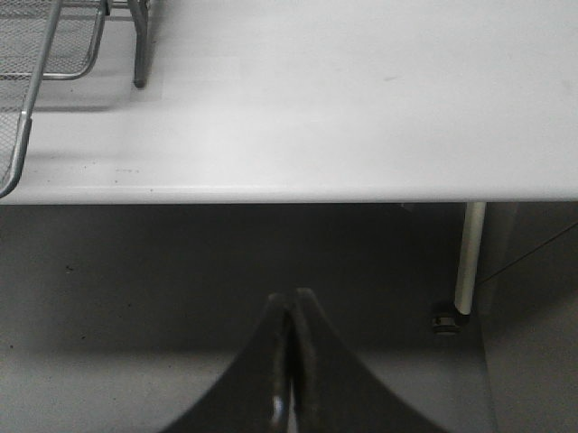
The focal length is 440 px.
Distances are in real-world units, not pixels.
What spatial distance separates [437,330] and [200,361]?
22.29 inches

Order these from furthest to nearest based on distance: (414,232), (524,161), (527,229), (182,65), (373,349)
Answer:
(414,232) > (373,349) > (527,229) > (182,65) > (524,161)

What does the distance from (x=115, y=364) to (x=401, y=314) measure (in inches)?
27.00

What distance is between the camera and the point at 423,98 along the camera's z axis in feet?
1.399

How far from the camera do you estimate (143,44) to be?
17.18 inches

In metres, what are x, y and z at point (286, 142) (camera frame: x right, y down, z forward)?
(0.001, -0.058, 0.406)

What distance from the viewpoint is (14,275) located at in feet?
3.706

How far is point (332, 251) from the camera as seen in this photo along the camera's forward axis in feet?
3.766

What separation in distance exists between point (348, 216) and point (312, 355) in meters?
1.115

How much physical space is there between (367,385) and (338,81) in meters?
0.396

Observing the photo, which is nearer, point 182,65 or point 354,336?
point 182,65

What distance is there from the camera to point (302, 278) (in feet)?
3.677

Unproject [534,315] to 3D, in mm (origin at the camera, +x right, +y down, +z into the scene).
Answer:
(402, 177, 727)

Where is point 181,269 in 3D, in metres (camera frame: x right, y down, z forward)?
(-0.264, 0.160, 1.130)

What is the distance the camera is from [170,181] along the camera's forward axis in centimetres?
39.0

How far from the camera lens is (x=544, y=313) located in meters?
0.693

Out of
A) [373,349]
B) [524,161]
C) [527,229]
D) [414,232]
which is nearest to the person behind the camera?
[524,161]

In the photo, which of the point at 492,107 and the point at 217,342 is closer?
the point at 492,107

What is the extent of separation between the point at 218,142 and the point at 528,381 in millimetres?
699

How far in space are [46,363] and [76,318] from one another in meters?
0.112

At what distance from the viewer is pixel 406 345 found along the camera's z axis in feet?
3.463

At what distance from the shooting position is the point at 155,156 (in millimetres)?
400

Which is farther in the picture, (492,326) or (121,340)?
(121,340)
